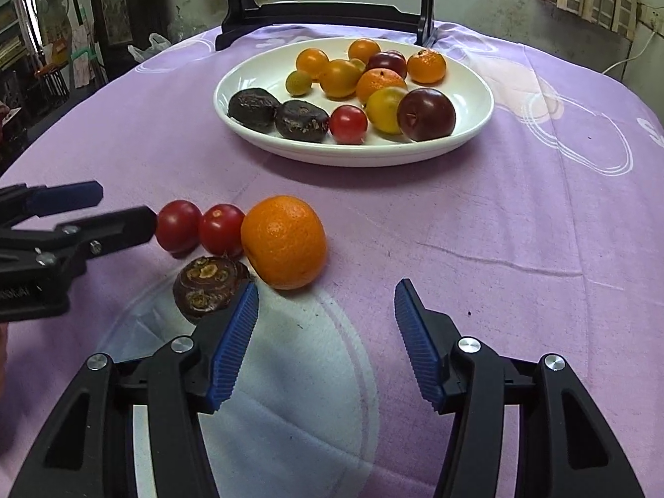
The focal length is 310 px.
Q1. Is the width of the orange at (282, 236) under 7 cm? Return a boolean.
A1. True

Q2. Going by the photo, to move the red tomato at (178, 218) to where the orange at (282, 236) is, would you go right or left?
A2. right

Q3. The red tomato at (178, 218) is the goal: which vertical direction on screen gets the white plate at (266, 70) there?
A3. down

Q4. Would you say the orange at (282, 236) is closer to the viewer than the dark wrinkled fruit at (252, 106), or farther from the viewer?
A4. closer

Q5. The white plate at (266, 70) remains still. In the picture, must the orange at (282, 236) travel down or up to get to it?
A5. up

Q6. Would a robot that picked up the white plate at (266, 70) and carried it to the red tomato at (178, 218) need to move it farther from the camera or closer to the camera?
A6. closer

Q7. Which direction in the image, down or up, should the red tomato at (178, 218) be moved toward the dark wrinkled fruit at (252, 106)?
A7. up

